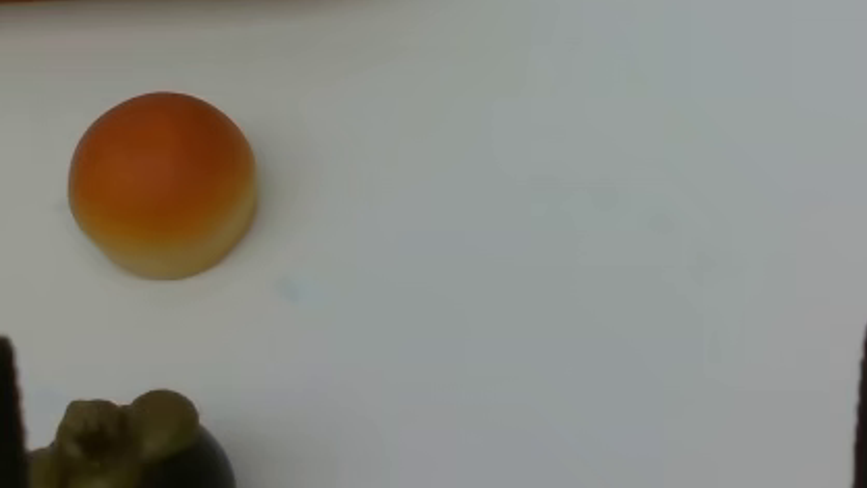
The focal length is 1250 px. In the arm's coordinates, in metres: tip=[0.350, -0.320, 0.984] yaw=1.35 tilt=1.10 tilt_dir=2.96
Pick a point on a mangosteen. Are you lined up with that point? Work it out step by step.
Mangosteen: at (131, 486)
Where the gripper would land, going straight down: below the image
Gap right in the image: about -0.095 m
Gap up in the image: about 0.083 m
Image right, in the arm's axes = (cos(yaw), sin(yaw)) = (cos(1.35), sin(1.35)) = (0.219, 0.976)
Image up, in the arm's axes = (-sin(yaw), cos(yaw)) = (-0.976, 0.219)
Move = gap right * image right + gap up * image up = -0.095 * (0.219, 0.976) + 0.083 * (-0.976, 0.219) = (-0.102, -0.075) m
Target = tip + move = (0.350, -0.320) + (-0.102, -0.075) = (0.248, -0.395) m
Length of the move = sqrt((-0.102)^2 + (-0.075)^2) = 0.127 m
Lined up (within 0.02 m)? 0.127 >= 0.02, so no
